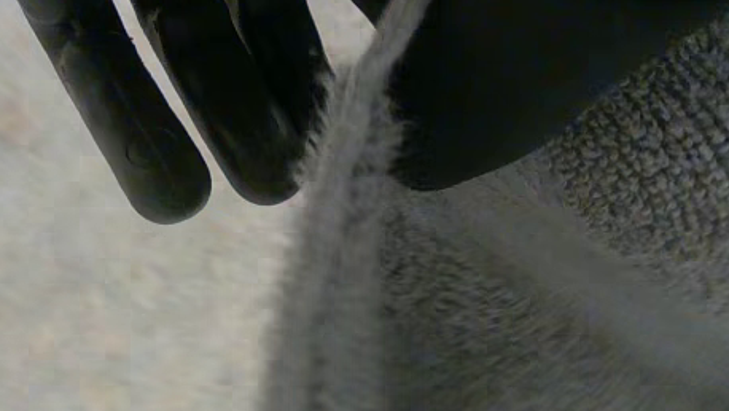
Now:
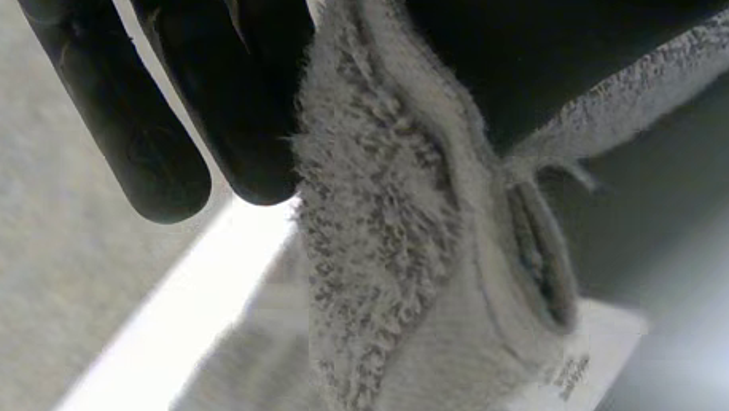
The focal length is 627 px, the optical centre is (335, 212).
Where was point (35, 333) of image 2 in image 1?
out of view
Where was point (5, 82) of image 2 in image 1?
[190, 228]
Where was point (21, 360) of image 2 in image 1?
out of view
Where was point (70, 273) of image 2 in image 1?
out of view
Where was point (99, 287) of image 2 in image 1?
out of view
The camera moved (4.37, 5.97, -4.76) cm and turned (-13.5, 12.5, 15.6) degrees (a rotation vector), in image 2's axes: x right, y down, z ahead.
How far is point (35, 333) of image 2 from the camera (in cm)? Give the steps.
Match in image 1: out of view, so can't triangulate
Depth by eye ≈ 61.4 cm
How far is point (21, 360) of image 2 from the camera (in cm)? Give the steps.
Match in image 1: out of view, so can't triangulate
Depth by eye ≈ 61.0 cm
